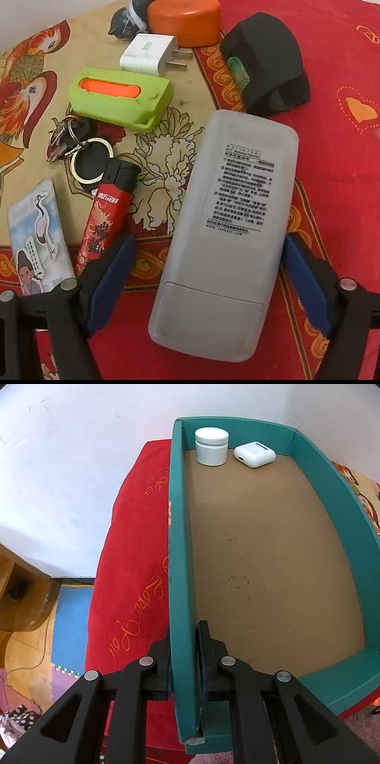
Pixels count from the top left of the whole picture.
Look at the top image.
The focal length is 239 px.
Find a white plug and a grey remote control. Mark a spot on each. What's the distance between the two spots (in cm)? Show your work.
White plug: at (150, 54), depth ~ 14.2 cm
Grey remote control: at (226, 234), depth ~ 10.2 cm
Difference across the image ~ 11.5 cm
Depth difference = 14.2 - 10.2 = 4.0 cm
Distance = sqrt(difference across the image**2 + depth difference**2) = sqrt(11.5**2 + 4.0**2) = 12.2 cm
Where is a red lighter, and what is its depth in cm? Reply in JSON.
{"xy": [107, 215], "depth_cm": 11.2}
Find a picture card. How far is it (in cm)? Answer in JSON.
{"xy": [41, 242], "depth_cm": 11.0}
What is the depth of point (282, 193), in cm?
10.8
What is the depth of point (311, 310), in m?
0.073
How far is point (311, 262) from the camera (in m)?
0.084
